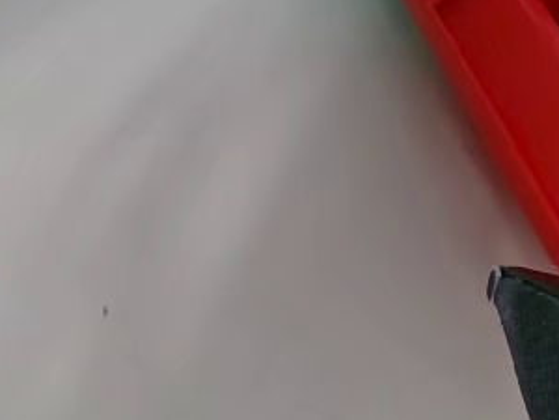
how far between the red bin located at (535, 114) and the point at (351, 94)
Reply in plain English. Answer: Measured point to point, the red bin located at (535, 114) and the point at (351, 94) are 59 mm apart.
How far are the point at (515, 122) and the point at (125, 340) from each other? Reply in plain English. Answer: Going straight from the point at (515, 122) to the point at (125, 340) covers 113 mm.
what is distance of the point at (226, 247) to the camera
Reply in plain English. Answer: The point at (226, 247) has a depth from the camera of 199 mm.
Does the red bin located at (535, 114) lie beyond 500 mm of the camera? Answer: nope
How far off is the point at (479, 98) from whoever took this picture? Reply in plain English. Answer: Looking through the camera, the point at (479, 98) is about 199 mm away.
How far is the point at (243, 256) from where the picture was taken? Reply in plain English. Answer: In camera coordinates, the point at (243, 256) has a depth of 198 mm.
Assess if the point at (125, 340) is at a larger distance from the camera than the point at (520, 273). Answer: yep
